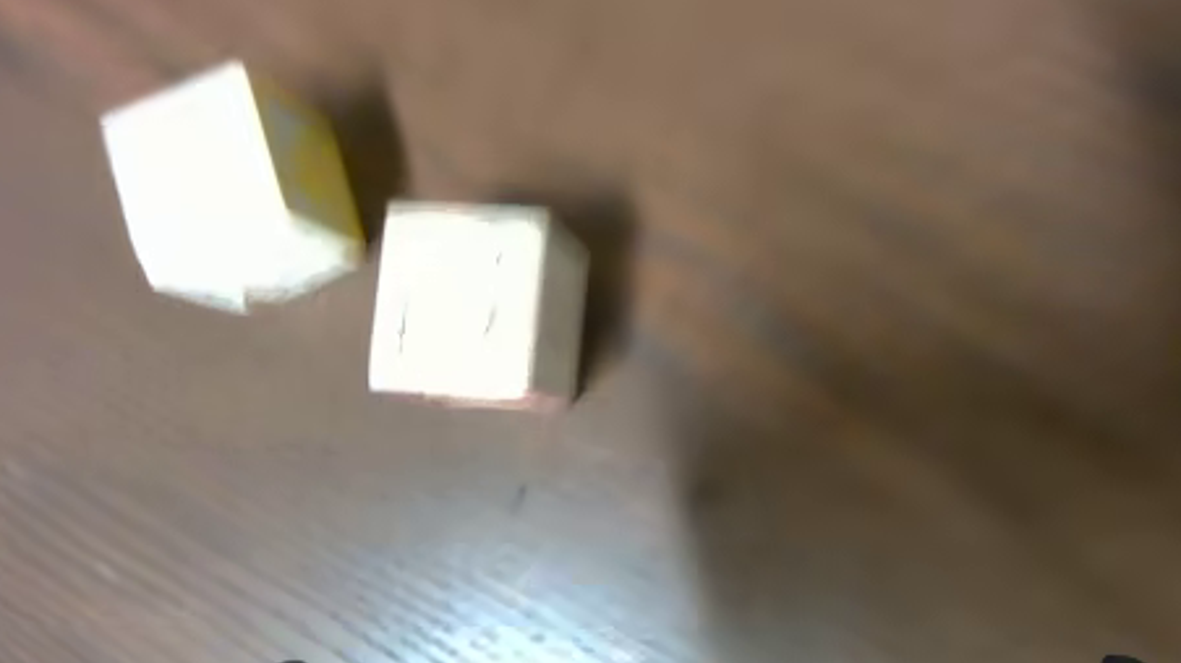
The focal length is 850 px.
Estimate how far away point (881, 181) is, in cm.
16.5
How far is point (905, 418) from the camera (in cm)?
16.2
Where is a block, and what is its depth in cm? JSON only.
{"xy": [236, 197], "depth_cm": 15.2}
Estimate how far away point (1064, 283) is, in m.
0.159
